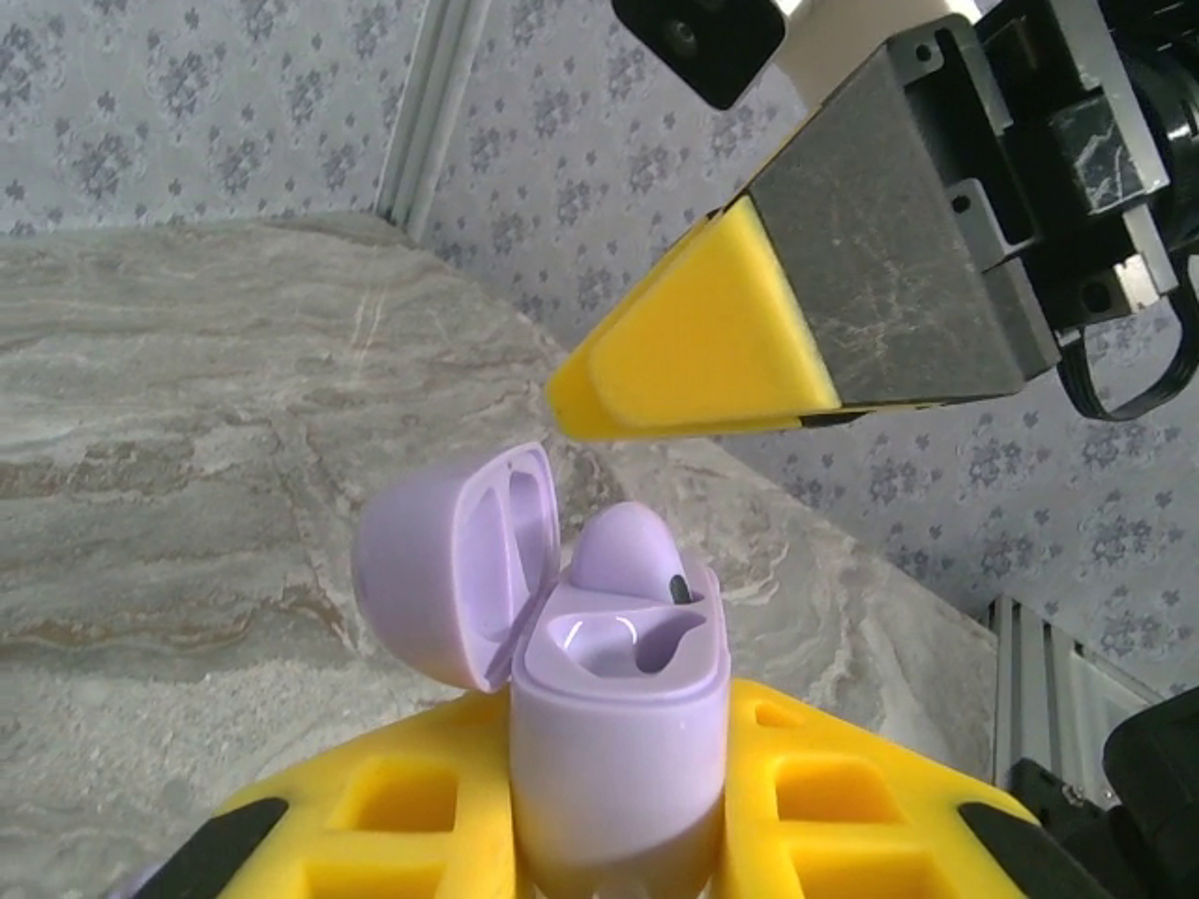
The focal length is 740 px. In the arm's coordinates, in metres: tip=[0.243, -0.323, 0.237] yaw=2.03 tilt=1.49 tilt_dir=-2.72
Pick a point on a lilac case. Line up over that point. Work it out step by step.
Lilac case: at (609, 712)
Where the gripper would land: (619, 727)
Gap right in the picture ≈ -0.012 m
Gap up in the picture ≈ -0.021 m, after correcting for the viewing angle (in raw pixels, the point is above the landing spot)
Picture right, in the arm's axes = (cos(yaw), sin(yaw)) = (cos(2.03), sin(2.03)) = (-0.443, 0.896)
Picture up, in the arm's axes = (-sin(yaw), cos(yaw)) = (-0.896, -0.443)
Move = gap right × picture right + gap up × picture up = -0.012 × (-0.443, 0.896) + (-0.021) × (-0.896, -0.443) = (0.024, -0.001) m
New position = tip + move = (0.243, -0.323) + (0.024, -0.001) = (0.267, -0.324) m
Length of the move = √(0.024² + (-0.001)²) = 0.024 m
Already lined up (within 0.02 m)? 0.024 ≥ 0.02, so no
